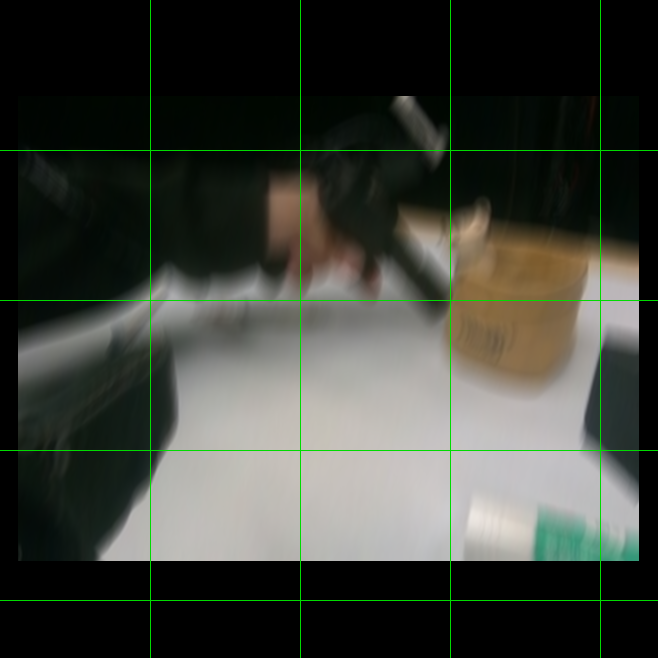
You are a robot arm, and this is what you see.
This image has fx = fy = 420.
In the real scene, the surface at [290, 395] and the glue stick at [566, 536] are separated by 18.6 centimeters, point to point.
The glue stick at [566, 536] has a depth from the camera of 15.6 centimeters.
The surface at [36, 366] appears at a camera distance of 39.0 centimeters.
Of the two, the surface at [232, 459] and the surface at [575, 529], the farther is the surface at [232, 459].
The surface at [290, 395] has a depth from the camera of 29.9 centimeters.
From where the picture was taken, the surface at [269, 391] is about 30.5 centimeters away.
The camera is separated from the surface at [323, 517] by 21.0 centimeters.
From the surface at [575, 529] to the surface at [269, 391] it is 20.3 centimeters.
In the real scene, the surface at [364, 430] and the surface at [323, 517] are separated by 6.3 centimeters, point to point.
